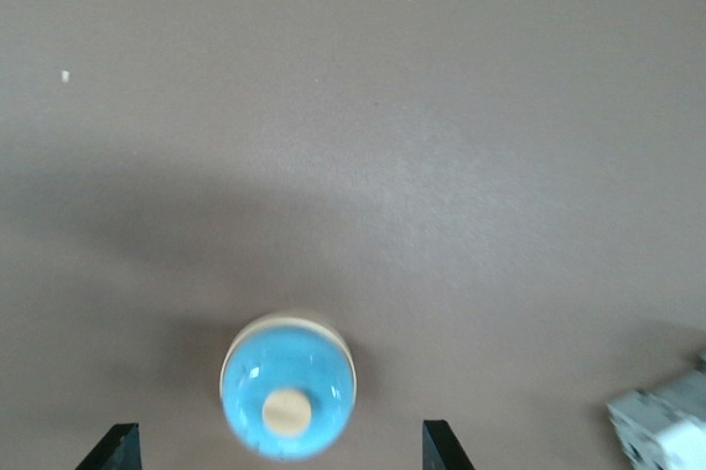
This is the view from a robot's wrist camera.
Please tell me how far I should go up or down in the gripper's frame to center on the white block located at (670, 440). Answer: 2.3 centimetres down
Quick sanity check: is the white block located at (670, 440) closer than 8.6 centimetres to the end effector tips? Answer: Nope
